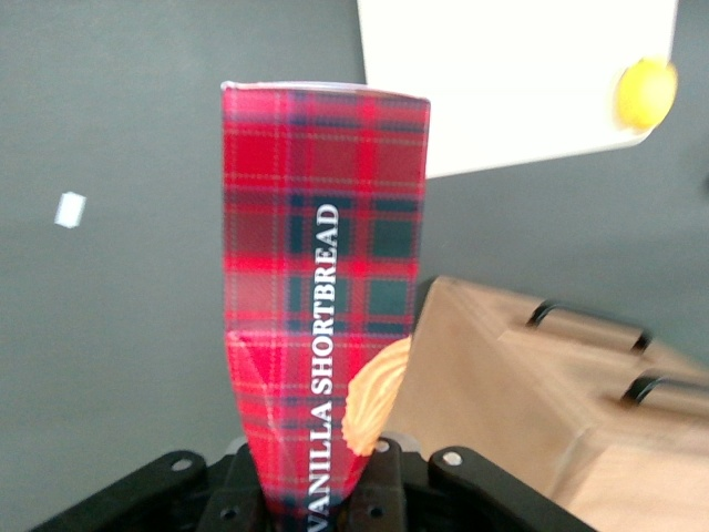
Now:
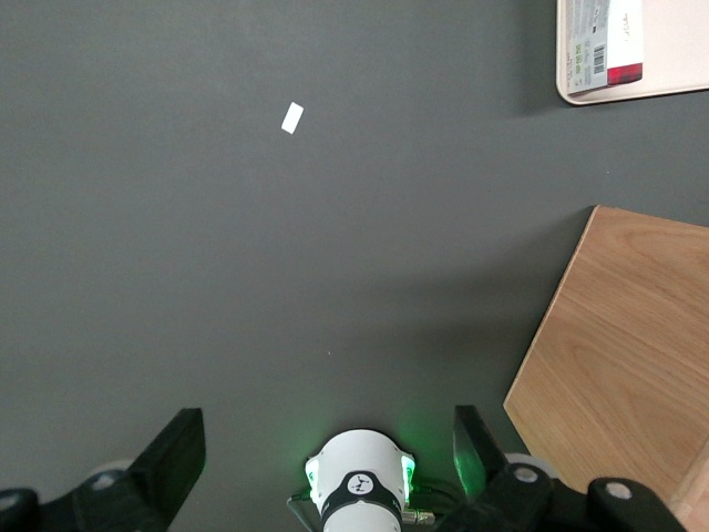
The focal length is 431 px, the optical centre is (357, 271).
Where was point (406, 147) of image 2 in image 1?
[214, 236]
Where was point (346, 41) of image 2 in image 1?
[119, 122]
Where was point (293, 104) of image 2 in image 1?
[69, 194]
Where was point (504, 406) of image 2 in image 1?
hidden
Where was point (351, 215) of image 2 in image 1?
[162, 312]
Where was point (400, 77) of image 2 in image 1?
[194, 160]
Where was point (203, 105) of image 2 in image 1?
out of view
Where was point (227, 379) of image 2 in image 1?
[44, 494]
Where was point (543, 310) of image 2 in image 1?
hidden
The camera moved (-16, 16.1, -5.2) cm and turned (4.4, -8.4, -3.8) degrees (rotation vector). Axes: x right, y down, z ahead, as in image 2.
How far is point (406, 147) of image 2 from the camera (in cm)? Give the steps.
Match in image 1: (214, 236)
Lens distortion: small
Corrected for the turn = (214, 236) rotated by (-4.4, 8.4, 3.8) degrees = (283, 263)
Shift in x = 283 − 406 = -123 px
Pixels from centre = 283 − 357 = -74 px
Depth = (focal length × move right − pixels from centre × move ahead) ÷ shift = (431 × (-16) − (-74) × (-5.2)) ÷ (-123) = (-6896 − 384.8) ÷ (-123) = -7280.8 ÷ (-123) = 59.2 cm
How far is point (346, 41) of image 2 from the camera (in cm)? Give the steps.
Match in image 1: (119, 122)
Lens distortion: small
Corrected for the turn = (119, 122) rotated by (-4.4, 8.4, 3.8) degrees = (208, 154)
Shift in x = 208 − 346 = -138 px
Pixels from centre = 208 − 357 = -149 px
Depth = (focal length × move right − pixels from centre × move ahead) ÷ shift = (431 × (-16) − (-149) × (-5.2)) ÷ (-138) = (-6896 − 774.8) ÷ (-138) = -7670.8 ÷ (-138) = 55.6 cm
